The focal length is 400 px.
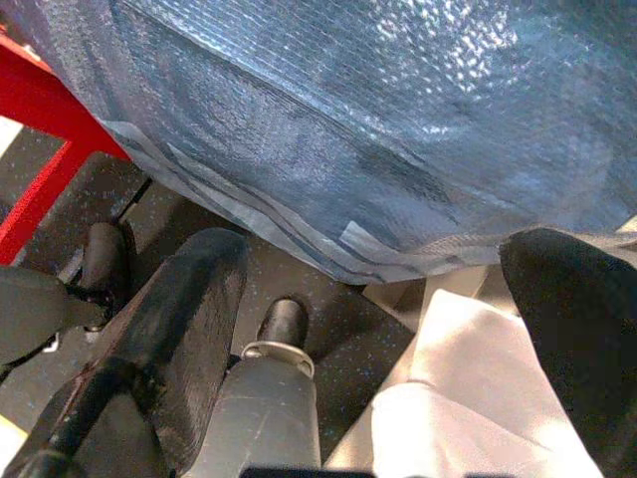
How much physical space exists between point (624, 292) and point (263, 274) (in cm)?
57.0

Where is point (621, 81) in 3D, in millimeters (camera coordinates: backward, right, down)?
(-97, 74, -37)

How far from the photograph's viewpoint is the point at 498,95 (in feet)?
0.362

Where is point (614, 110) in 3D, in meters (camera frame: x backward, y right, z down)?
(-0.103, 0.076, -0.032)

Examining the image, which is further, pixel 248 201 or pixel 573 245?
pixel 248 201

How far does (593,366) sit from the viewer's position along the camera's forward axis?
7.0cm

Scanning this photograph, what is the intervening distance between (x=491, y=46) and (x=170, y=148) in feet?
0.707

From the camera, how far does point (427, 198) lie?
0.535ft

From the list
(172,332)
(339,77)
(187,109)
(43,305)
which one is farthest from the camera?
(43,305)

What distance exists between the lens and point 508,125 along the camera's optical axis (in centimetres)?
11.7

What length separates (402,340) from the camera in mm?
620

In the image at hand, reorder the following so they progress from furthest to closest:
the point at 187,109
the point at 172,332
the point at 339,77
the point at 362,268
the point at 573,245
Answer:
1. the point at 362,268
2. the point at 187,109
3. the point at 339,77
4. the point at 573,245
5. the point at 172,332

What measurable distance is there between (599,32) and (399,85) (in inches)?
1.93

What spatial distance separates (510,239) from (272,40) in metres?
0.092

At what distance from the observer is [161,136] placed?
0.251 m

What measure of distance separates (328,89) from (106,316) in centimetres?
56.3

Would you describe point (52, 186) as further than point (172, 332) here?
Yes

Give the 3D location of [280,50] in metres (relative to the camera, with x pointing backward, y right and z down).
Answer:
(-0.127, -0.012, -0.058)

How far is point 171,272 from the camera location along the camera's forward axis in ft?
0.229

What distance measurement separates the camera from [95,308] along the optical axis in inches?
21.40

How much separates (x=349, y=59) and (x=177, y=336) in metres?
0.095

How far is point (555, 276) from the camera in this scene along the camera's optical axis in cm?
8.0
